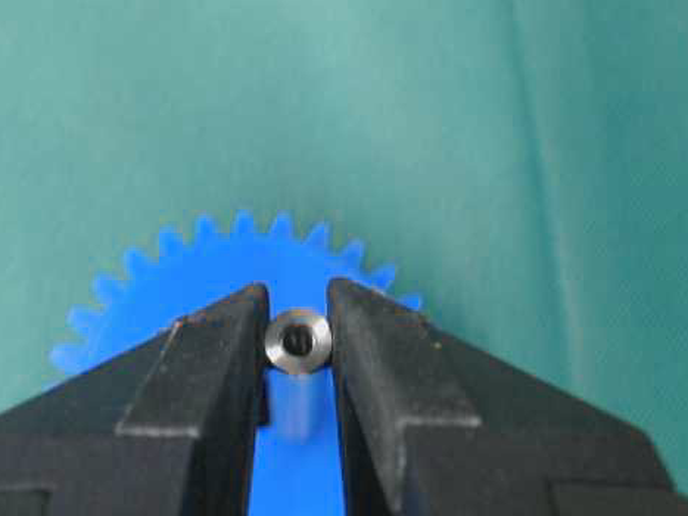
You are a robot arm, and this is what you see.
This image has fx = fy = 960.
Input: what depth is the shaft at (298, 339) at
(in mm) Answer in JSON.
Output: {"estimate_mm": 161}
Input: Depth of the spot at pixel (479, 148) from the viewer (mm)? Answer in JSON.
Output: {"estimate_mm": 258}
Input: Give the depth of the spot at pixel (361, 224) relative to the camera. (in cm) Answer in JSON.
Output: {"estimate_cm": 25.0}
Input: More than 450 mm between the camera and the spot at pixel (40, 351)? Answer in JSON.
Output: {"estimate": false}
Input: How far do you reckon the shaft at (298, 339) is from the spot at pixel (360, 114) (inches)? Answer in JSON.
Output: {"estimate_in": 4.3}
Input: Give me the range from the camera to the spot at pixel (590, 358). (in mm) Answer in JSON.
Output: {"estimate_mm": 248}
